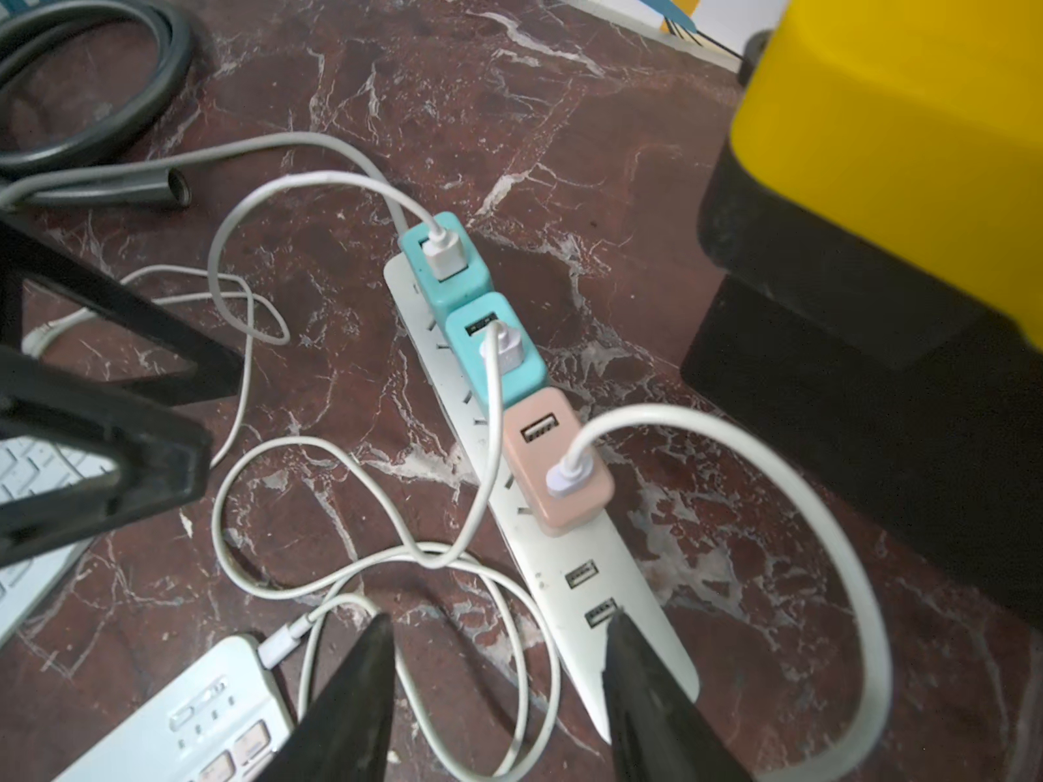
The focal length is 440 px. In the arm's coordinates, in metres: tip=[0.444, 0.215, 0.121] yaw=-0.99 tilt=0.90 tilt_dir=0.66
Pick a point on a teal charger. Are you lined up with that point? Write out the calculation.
Teal charger: at (470, 318)
Going straight down, the gripper lands at: (520, 619)
Offset right in the image ≈ -0.014 m
Offset up in the image ≈ 0.095 m
Image right, in the arm's axes = (cos(yaw), sin(yaw)) = (cos(-0.99), sin(-0.99)) = (0.549, -0.836)
Image up, in the arm's axes = (-sin(yaw), cos(yaw)) = (0.836, 0.549)
Move = offset right × image right + offset up × image up = -0.014 × (0.549, -0.836) + 0.095 × (0.836, 0.549) = (0.072, 0.064) m
New position = tip + move = (0.444, 0.215) + (0.072, 0.064) = (0.516, 0.279) m
Length of the move = √(0.072² + 0.064²) = 0.096 m
Lined up (within 0.02 m)? 0.096 ≥ 0.02, so no
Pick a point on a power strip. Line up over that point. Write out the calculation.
Power strip: at (579, 571)
Going straight down, the gripper lands at: (520, 619)
Offset right in the image ≈ 0.025 m
Offset up in the image ≈ 0.016 m
Image right, in the arm's axes = (cos(yaw), sin(yaw)) = (cos(-0.99), sin(-0.99)) = (0.549, -0.836)
Image up, in the arm's axes = (-sin(yaw), cos(yaw)) = (0.836, 0.549)
Move = offset right × image right + offset up × image up = 0.025 × (0.549, -0.836) + 0.016 × (0.836, 0.549) = (0.027, -0.012) m
New position = tip + move = (0.444, 0.215) + (0.027, -0.012) = (0.471, 0.203) m
Length of the move = √(0.027² + (-0.012)²) = 0.030 m
Lined up before moving (within 0.02 m)? 0.030 ≥ 0.02, so no
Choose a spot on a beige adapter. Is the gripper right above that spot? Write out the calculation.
Beige adapter: at (540, 421)
Going straight down, the gripper lands at: (520, 619)
Offset right in the image ≈ 0.011 m
Offset up in the image ≈ 0.057 m
Image right, in the arm's axes = (cos(yaw), sin(yaw)) = (cos(-0.99), sin(-0.99)) = (0.549, -0.836)
Image up, in the arm's axes = (-sin(yaw), cos(yaw)) = (0.836, 0.549)
Move = offset right × image right + offset up × image up = 0.011 × (0.549, -0.836) + 0.057 × (0.836, 0.549) = (0.054, 0.022) m
New position = tip + move = (0.444, 0.215) + (0.054, 0.022) = (0.498, 0.237) m
Length of the move = √(0.054² + 0.022²) = 0.058 m
Lined up (within 0.02 m)? 0.058 ≥ 0.02, so no
